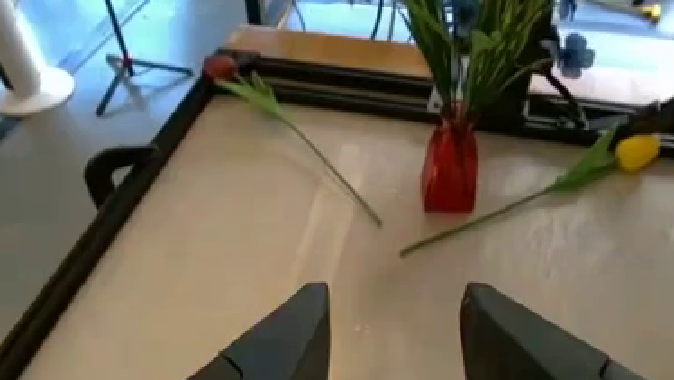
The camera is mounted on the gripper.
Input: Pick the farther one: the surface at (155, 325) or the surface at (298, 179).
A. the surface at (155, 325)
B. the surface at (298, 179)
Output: B. the surface at (298, 179)
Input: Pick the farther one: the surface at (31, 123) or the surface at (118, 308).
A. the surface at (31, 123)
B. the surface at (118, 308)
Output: A. the surface at (31, 123)
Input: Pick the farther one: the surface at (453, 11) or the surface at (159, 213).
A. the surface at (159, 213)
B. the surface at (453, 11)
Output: A. the surface at (159, 213)
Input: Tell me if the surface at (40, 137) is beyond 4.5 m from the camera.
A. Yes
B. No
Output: B. No
